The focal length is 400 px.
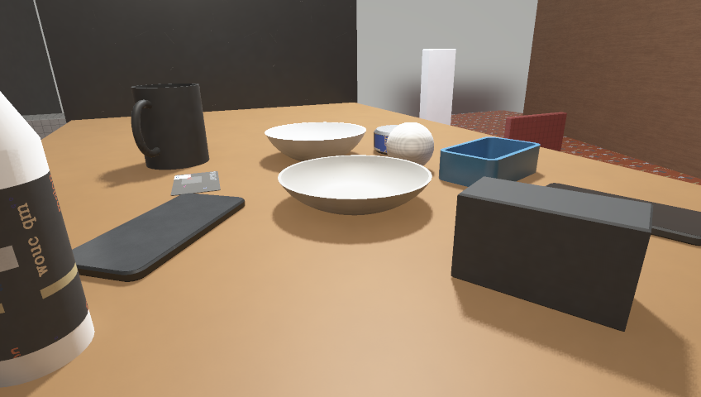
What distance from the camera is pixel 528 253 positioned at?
23.8cm

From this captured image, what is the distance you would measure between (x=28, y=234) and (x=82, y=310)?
2.13 inches

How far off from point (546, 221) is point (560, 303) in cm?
5.2

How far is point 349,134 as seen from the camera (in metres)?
0.64

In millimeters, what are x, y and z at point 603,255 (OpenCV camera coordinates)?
(136, 31, 214)

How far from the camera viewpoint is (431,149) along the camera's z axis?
19.95 inches

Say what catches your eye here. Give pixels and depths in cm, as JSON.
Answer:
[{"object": "mug", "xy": [169, 125], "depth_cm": 53.2}, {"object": "card", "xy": [196, 183], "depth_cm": 48.8}, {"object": "bowl", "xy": [315, 132], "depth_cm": 66.2}, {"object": "phone", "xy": [153, 236], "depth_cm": 32.5}]

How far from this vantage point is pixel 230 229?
357 mm

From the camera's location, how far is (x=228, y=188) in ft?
1.54

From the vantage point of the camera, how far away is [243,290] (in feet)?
0.86

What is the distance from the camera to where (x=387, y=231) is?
349 millimetres

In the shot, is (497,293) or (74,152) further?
(74,152)

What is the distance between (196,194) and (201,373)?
0.861ft

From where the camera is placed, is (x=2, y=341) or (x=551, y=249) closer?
(x=2, y=341)

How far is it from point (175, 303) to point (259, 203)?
18.2 centimetres

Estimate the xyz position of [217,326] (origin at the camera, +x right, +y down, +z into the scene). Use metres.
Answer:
(-0.077, 0.074, 0.229)

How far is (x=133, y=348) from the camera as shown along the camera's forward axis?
21.3 cm

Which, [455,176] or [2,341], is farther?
[455,176]
